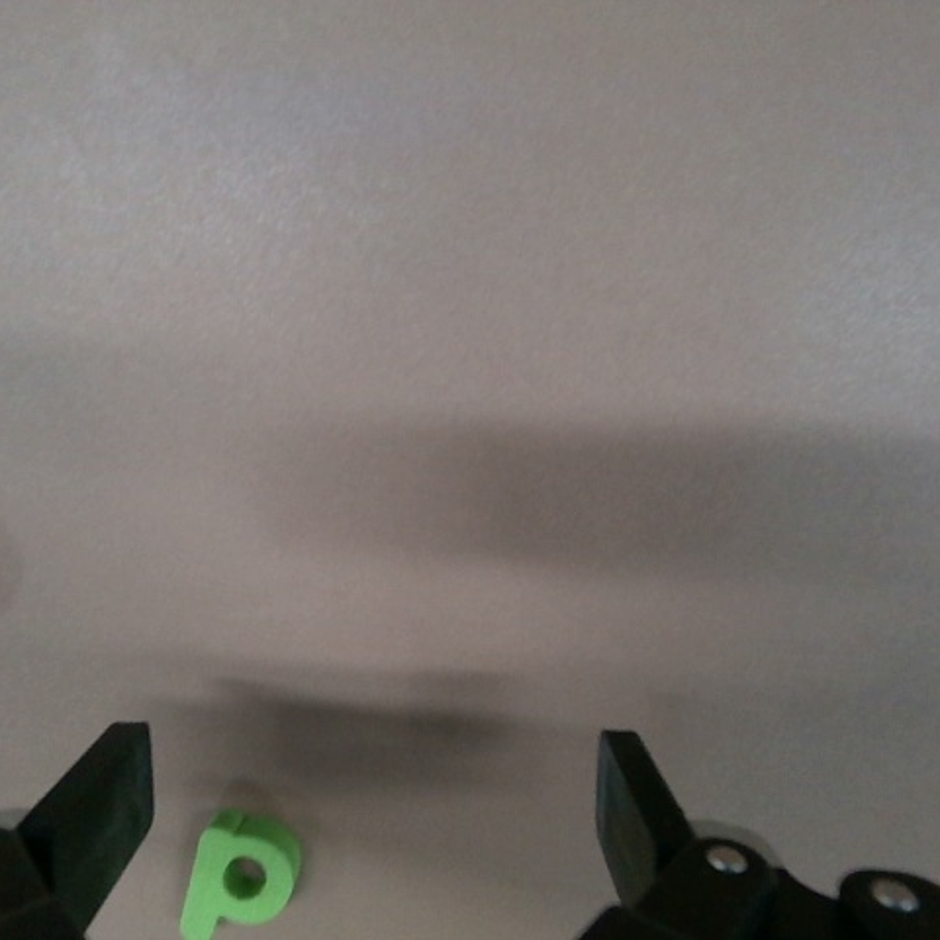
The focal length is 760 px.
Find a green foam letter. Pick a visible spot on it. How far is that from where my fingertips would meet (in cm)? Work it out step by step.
Where the fingertips would meet: pixel (375, 765), depth ≈ 16.4 cm
Green foam letter: pixel (245, 872), depth ≈ 18.9 cm
Ahead = object depth − fingertip depth = 18.9 − 16.4 = 2.5 cm
Right of the fingertips ≈ -3.4 cm
Down from the fingertips ≈ 3.7 cm
Total distance = √(ahead² + right² + down²) = √(2.5² + (-3.4)² + 3.7²) = 5.6 cm
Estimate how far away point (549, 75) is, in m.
0.154
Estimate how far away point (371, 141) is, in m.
0.158
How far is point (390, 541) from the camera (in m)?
0.173
